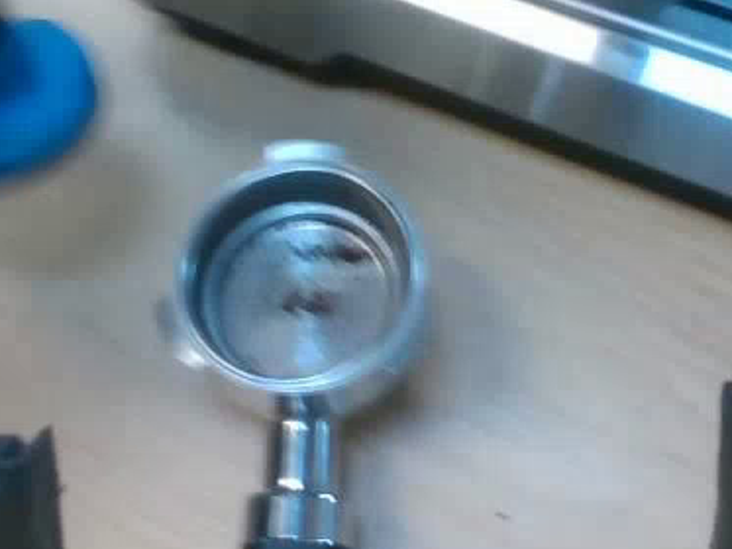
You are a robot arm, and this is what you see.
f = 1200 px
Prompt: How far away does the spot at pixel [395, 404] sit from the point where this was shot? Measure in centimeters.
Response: Around 33.1 cm

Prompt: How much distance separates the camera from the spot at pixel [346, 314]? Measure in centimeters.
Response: Around 29.5 cm

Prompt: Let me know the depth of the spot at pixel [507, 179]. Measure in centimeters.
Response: Around 36.5 cm

